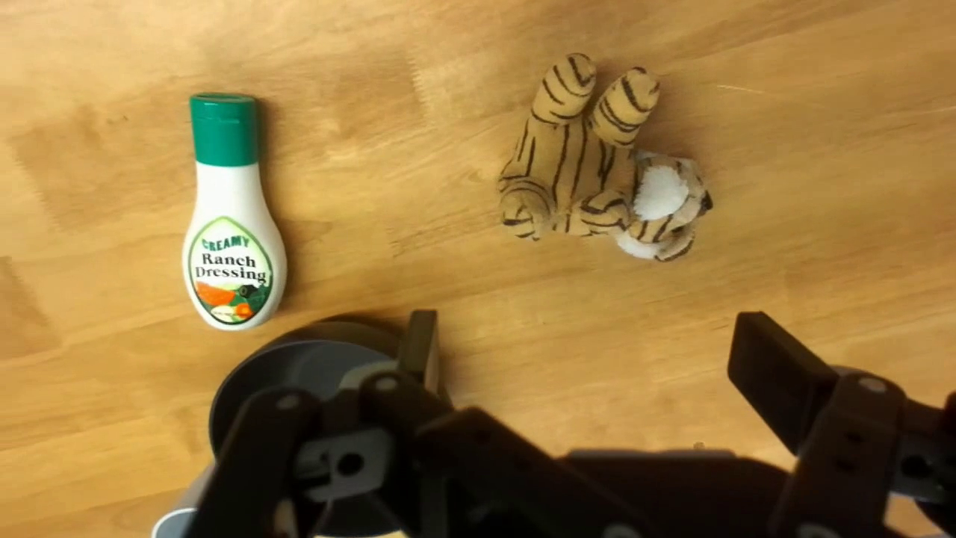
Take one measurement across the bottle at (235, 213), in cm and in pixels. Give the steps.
Actual span ~ 15.0 cm
Edges: (235, 96), (235, 331)
Span in the image = 331 - 96 = 235 px
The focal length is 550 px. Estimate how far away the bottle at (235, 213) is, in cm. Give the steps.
Depth = focal length * actual span / span in the image = 550 * 15.0 / 235 = 35.1 cm
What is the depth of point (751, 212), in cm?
36.9
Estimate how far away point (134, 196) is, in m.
0.374
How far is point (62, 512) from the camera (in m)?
0.500
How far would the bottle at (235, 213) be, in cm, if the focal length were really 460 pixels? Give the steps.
Depth = focal length * actual span / span in the image = 460 * 15.0 / 235 = 29.4 cm
